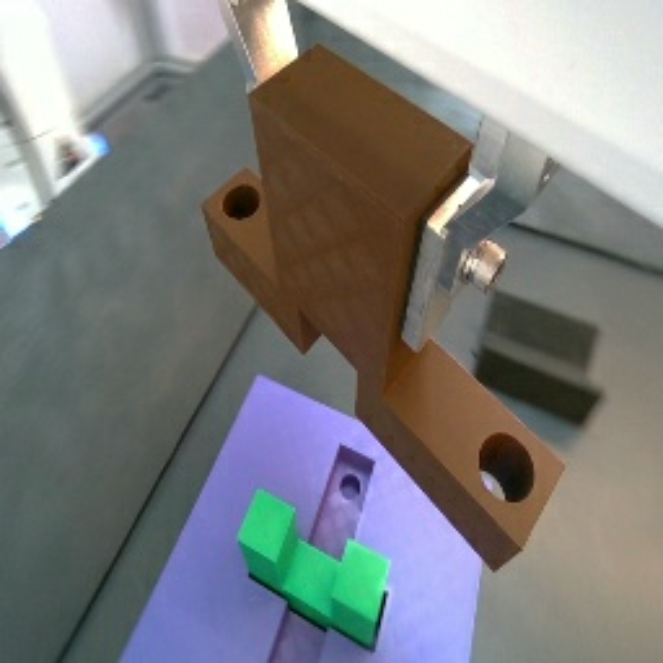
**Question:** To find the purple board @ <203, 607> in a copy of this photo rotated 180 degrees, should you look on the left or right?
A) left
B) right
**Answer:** B) right

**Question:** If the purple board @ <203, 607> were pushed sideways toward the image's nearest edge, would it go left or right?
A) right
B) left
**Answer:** B) left

